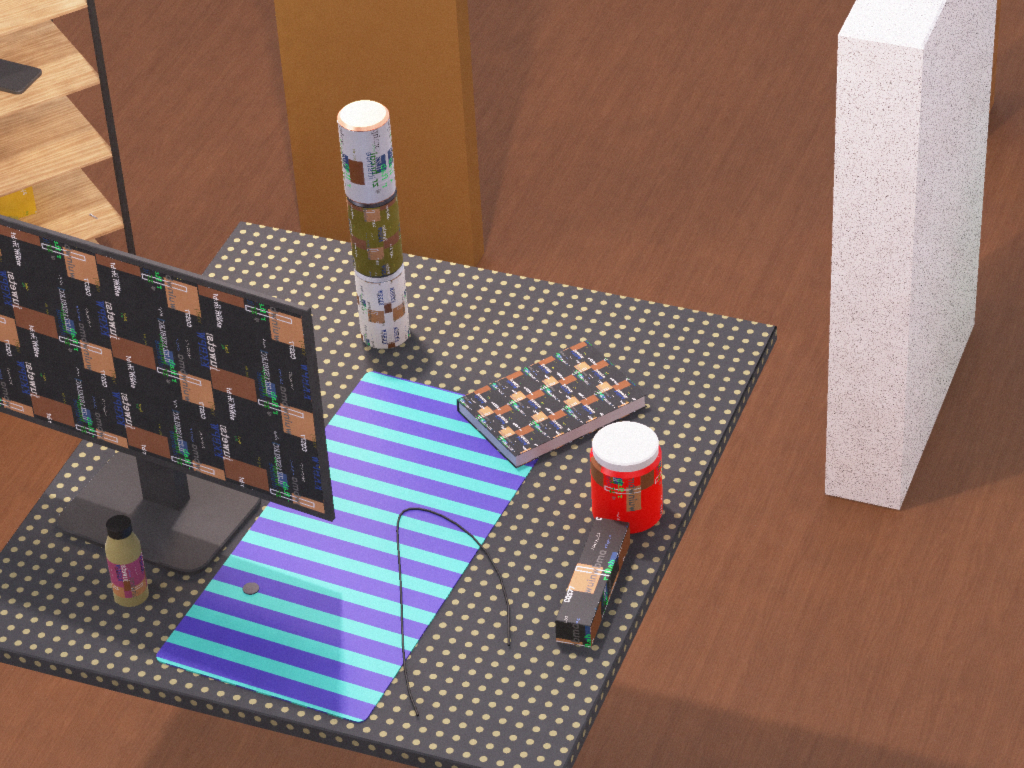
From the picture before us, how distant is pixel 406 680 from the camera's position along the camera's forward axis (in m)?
3.459

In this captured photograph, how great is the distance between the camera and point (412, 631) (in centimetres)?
352.5

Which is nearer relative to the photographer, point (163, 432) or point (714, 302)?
point (163, 432)

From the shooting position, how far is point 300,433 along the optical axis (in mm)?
3475

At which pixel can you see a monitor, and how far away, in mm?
(162,391), 3552 mm

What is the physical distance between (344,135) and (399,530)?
0.505 m

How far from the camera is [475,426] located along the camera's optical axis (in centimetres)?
380.5

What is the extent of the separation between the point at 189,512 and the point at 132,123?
2219mm

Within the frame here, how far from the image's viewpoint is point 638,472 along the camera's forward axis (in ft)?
11.732

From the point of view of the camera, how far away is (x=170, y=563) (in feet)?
11.894

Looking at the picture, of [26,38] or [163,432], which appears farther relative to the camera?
[26,38]

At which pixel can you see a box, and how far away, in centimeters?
[592, 582], 352.6 centimeters

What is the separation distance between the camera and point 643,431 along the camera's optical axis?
142.05 inches

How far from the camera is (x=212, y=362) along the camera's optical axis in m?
3.474

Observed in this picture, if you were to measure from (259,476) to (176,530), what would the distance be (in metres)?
0.172

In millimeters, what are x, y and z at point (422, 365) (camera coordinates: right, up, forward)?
(-119, 25, 3911)

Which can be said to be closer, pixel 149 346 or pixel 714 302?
pixel 149 346

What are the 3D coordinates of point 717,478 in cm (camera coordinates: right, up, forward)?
(34.3, -15.8, 490.7)

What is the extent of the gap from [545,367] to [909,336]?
93.6 cm
